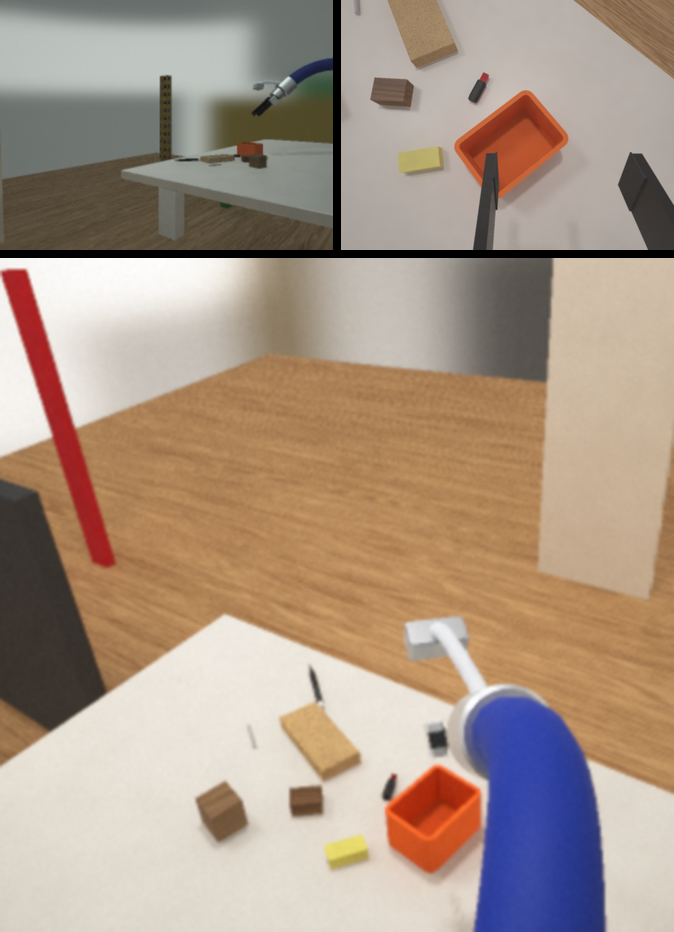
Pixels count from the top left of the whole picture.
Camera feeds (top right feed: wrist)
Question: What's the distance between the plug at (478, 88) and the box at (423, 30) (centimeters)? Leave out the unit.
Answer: 10.7

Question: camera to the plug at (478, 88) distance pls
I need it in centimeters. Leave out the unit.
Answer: 30.6

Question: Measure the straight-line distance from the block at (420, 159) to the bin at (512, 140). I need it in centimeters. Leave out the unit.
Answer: 11.1

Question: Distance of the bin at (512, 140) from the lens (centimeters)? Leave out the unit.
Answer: 30.0

